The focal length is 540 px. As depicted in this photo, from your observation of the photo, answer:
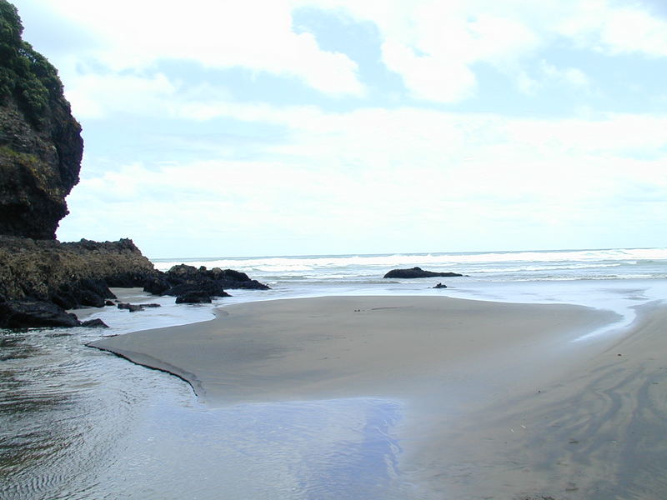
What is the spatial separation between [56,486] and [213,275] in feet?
82.4

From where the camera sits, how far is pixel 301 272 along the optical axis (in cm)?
4766

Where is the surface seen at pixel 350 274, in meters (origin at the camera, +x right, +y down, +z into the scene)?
(1.29, 1.86, 40.62)

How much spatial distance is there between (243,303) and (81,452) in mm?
12788

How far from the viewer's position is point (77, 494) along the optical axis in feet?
10.5

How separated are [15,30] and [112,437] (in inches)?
1087

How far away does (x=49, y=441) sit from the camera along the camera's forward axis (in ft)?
13.6

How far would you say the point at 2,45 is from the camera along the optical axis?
24.3 meters

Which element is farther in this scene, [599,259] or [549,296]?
[599,259]

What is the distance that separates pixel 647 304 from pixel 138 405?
12171 millimetres

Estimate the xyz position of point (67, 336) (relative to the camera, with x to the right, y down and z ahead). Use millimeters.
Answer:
(-4796, 1558, 9727)

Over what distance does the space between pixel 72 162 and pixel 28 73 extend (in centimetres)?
535

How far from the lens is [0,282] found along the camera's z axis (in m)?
13.2

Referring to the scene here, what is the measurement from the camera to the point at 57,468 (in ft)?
11.8

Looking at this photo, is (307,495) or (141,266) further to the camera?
(141,266)

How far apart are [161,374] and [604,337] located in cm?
634

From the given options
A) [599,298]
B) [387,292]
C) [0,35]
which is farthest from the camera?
[0,35]

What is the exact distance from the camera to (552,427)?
404 centimetres

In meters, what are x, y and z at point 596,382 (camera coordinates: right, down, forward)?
(2.55, 1.28, 5.21)

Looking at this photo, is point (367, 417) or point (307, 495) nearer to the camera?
point (307, 495)

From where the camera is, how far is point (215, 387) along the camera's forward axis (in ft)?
19.3

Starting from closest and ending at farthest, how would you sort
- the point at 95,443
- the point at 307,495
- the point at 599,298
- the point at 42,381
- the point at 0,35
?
1. the point at 307,495
2. the point at 95,443
3. the point at 42,381
4. the point at 599,298
5. the point at 0,35
